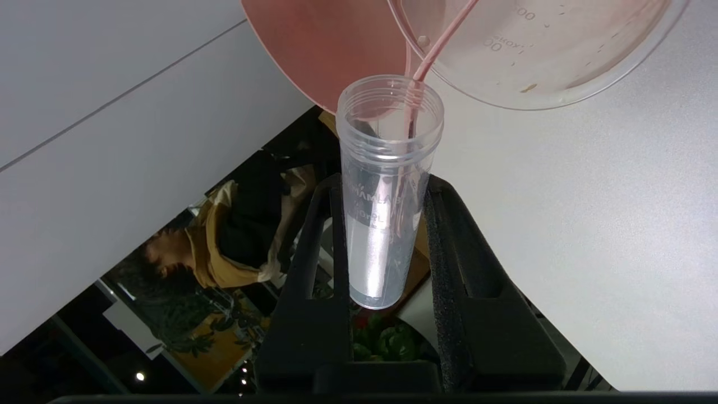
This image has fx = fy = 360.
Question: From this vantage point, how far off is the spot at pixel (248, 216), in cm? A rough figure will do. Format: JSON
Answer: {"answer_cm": 110}

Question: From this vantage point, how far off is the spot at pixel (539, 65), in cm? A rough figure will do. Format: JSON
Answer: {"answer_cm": 12}

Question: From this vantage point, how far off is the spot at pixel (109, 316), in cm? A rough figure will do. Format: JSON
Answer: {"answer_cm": 247}

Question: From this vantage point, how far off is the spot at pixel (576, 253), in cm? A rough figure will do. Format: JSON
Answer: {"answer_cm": 30}

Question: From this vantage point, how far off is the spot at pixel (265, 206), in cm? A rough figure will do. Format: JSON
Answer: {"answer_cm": 110}

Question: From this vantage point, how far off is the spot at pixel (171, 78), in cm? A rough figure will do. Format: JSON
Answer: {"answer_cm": 38}

